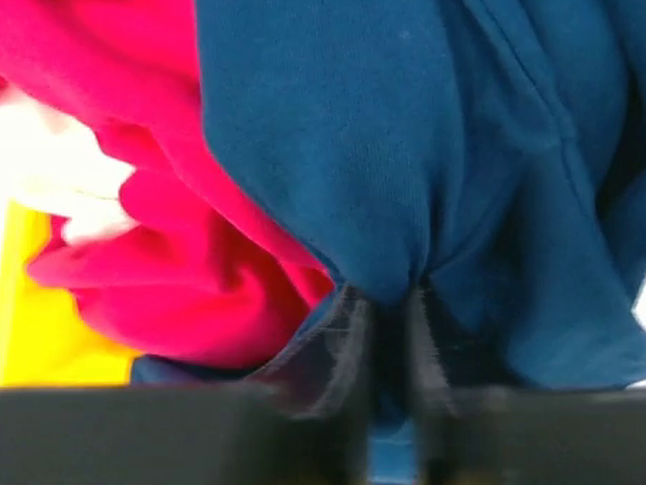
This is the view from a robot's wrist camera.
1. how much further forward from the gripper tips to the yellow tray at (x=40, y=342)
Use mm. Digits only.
37
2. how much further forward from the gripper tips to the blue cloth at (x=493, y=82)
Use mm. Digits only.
14
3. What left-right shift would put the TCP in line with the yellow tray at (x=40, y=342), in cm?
16.2 left
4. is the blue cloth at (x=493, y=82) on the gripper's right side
yep
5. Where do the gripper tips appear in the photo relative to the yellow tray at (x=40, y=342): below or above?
above
